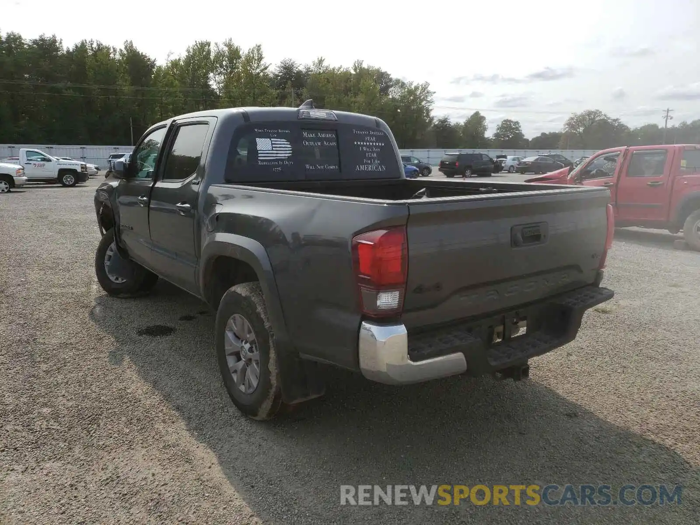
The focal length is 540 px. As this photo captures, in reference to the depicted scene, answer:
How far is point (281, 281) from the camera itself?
300 centimetres

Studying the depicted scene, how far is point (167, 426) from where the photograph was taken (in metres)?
3.42

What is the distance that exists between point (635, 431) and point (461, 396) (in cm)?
109

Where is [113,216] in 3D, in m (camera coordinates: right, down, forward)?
(-2.62, -0.51, 6.03)

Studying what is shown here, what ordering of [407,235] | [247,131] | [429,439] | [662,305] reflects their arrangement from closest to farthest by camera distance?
[407,235] → [429,439] → [247,131] → [662,305]

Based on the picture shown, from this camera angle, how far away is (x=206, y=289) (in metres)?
3.91

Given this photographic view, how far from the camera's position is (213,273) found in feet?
12.6

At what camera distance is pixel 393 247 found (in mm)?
2506

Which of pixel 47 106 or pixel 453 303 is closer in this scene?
pixel 453 303

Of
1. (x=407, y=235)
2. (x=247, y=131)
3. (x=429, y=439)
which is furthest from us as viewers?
(x=247, y=131)

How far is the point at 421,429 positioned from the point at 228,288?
1.67 metres

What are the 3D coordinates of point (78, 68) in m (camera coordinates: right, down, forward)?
(-38.84, -27.87, 77.94)

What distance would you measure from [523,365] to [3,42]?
291ft

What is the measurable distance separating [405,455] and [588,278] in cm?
166

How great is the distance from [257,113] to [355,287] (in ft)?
7.10

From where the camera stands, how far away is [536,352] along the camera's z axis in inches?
121

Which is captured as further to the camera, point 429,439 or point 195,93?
point 195,93

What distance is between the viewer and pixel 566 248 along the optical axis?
3.28 metres

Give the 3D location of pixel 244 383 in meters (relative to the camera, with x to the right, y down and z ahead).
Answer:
(-0.67, 0.78, 3.47)

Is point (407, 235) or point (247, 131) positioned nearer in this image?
point (407, 235)

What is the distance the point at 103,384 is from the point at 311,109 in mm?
2689

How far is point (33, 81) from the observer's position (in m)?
73.0

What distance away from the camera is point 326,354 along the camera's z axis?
280cm
